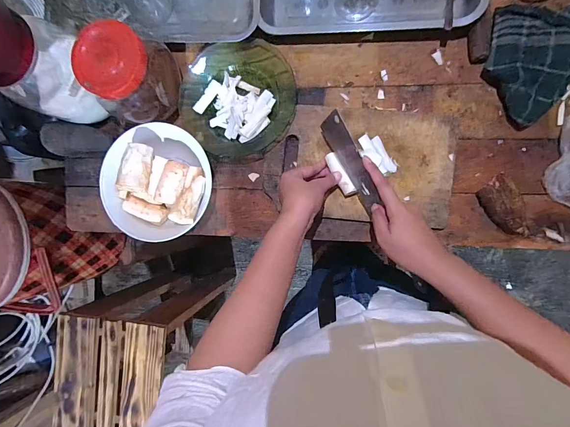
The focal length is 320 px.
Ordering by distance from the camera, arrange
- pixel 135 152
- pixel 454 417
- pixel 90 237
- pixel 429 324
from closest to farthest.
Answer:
pixel 454 417
pixel 429 324
pixel 135 152
pixel 90 237

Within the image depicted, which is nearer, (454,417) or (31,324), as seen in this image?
(454,417)

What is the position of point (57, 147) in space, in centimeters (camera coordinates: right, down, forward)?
(-40.8, -11.8, 59.2)

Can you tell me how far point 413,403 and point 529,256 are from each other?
1.288 metres

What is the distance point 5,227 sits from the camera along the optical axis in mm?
633

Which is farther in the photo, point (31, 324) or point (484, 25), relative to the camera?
point (31, 324)

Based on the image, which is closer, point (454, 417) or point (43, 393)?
point (454, 417)

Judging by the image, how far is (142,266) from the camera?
1.446 m

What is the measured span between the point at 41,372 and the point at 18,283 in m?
0.815

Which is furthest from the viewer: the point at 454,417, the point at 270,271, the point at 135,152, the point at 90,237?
the point at 90,237

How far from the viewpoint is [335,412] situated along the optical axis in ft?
0.598

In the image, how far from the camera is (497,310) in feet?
1.055

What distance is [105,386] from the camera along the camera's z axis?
2.636ft

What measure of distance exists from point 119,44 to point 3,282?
0.511 meters

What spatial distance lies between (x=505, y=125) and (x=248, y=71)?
1.396 feet

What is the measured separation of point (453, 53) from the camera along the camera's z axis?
499 mm

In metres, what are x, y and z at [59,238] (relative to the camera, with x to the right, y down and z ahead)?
(-0.491, 0.055, 0.716)

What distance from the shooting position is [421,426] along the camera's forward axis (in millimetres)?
165

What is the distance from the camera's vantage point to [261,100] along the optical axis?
1.742ft

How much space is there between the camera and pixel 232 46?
551 mm

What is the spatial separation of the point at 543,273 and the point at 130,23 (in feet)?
4.814

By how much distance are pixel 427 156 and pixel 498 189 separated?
110mm

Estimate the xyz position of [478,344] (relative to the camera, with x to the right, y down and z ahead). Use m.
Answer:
(0.142, 0.096, 0.227)
